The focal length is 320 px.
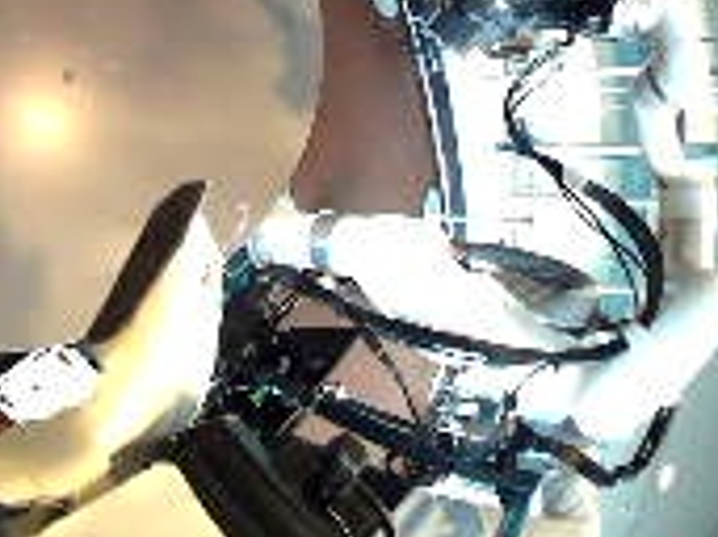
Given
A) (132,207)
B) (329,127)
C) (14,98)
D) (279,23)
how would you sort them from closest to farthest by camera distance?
(14,98)
(132,207)
(279,23)
(329,127)

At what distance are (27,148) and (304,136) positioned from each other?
414mm

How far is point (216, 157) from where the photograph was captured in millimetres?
367

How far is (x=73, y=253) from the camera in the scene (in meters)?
0.242

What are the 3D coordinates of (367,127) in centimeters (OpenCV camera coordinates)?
(9.1, -95.6, 208.8)

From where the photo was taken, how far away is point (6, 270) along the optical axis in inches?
7.29

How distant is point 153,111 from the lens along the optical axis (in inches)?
10.88

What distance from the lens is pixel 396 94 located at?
7.958 ft

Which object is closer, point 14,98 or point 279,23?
point 14,98

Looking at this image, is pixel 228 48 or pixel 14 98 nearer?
pixel 14 98

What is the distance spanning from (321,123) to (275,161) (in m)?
1.378

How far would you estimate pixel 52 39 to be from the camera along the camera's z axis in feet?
0.508

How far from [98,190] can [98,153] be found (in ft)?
0.135

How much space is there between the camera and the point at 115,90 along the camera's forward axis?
0.232 m

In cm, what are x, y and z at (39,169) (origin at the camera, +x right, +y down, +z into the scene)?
(-29.8, -7.6, 19.1)

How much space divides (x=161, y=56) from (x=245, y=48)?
0.140m

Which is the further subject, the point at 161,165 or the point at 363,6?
the point at 363,6

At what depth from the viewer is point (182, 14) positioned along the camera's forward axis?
265mm

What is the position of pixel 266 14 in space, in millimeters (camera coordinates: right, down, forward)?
(-124, -389, 373)

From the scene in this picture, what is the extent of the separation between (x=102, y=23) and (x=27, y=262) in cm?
27.3

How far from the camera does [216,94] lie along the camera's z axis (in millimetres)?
342

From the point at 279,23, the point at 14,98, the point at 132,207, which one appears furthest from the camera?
the point at 279,23

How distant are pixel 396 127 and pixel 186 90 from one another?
7.891 feet
